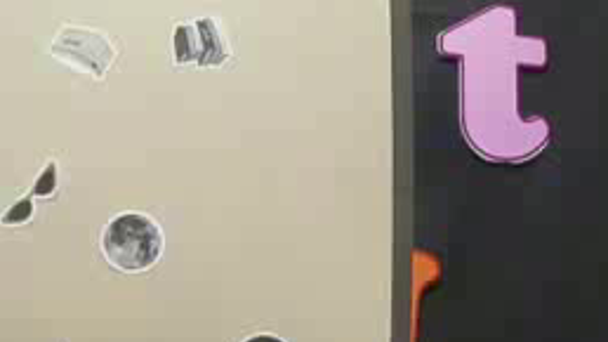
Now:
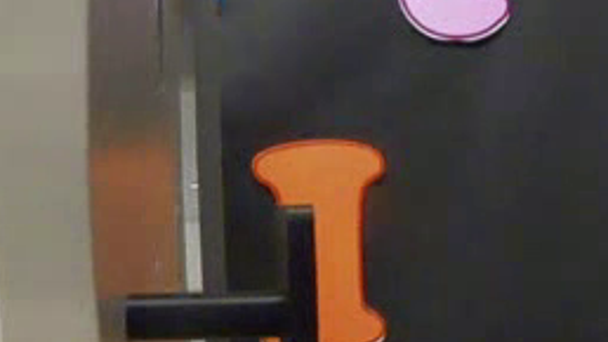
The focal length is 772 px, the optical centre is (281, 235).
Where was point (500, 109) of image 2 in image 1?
[536, 224]
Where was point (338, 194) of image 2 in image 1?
hidden
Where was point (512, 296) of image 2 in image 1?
out of view
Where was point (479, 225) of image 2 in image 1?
[517, 314]
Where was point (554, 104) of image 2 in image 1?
[582, 217]
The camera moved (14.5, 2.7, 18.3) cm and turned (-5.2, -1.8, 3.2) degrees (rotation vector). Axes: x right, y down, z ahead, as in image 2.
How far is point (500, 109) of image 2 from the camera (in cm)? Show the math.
Match in image 1: (536, 224)
Lens distortion: too large to triangulate
Estimated depth ≈ 88.4 cm
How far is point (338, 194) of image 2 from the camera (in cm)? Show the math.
Match in image 1: hidden, so can't triangulate
Estimated depth ≈ 88.0 cm
